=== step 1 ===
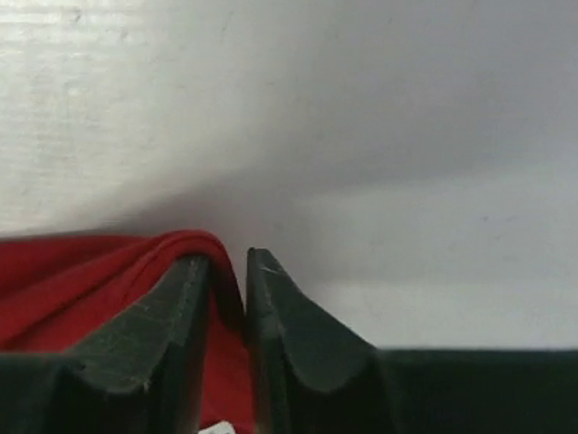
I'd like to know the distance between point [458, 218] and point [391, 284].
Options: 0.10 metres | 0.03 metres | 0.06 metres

0.03 metres

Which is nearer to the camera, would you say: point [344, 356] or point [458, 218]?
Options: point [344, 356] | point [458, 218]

point [344, 356]

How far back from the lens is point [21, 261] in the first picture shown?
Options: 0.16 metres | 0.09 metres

0.16 metres

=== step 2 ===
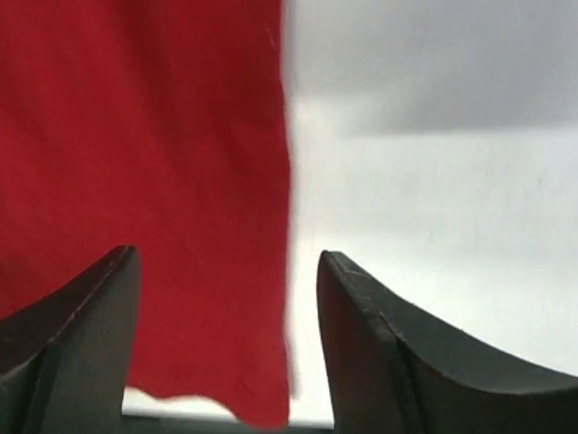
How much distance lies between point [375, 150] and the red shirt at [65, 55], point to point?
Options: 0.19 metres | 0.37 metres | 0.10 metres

0.10 metres

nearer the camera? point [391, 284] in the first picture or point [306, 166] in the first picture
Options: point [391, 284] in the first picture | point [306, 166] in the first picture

point [306, 166] in the first picture

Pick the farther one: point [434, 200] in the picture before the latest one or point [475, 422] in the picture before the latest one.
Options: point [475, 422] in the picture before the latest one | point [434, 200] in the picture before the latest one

point [434, 200] in the picture before the latest one

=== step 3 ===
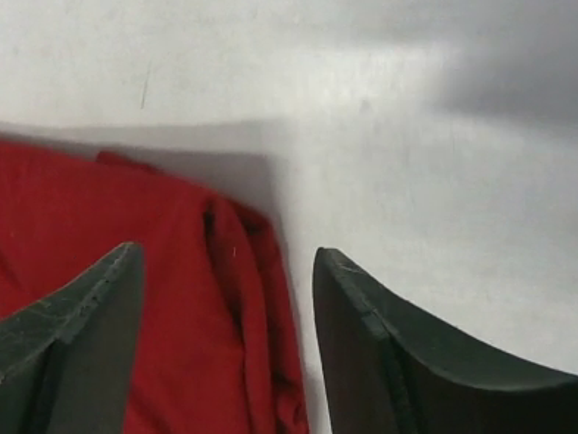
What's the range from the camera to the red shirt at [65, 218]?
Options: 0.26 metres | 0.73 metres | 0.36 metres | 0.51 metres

0.26 metres

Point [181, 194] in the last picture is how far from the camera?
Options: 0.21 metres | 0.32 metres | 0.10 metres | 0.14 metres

0.21 metres

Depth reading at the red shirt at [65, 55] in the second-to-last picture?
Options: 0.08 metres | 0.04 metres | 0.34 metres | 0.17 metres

0.17 metres

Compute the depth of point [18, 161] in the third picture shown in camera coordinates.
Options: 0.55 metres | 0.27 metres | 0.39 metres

0.27 metres

